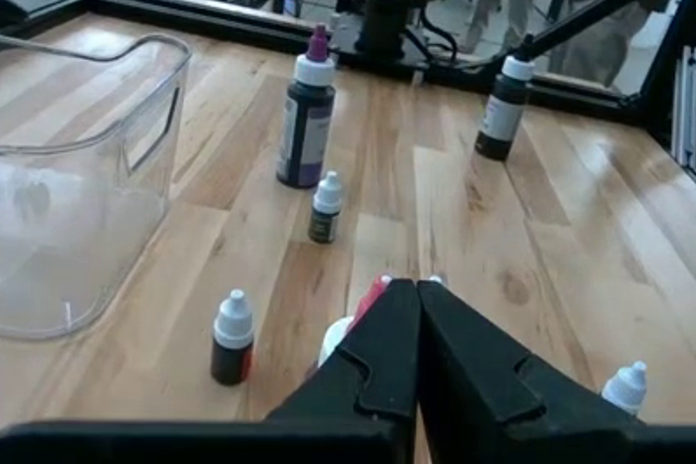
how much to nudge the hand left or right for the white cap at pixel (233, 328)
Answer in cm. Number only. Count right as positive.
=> -7.2
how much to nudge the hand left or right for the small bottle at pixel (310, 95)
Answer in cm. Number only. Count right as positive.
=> -5.4
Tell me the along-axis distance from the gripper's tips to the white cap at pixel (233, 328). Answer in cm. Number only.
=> 12.1
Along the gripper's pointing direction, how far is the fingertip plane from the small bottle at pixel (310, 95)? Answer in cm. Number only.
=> 30.3
